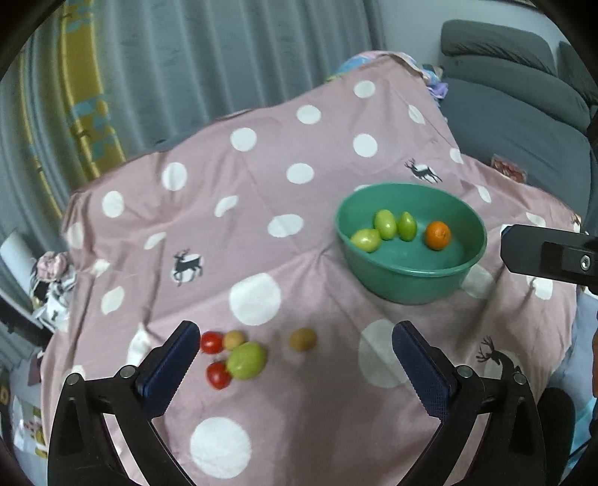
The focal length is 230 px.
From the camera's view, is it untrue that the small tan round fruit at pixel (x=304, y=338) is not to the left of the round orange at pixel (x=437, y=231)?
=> yes
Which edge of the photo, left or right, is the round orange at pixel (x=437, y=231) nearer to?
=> right
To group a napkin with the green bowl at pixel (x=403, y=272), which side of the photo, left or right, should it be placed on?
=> right
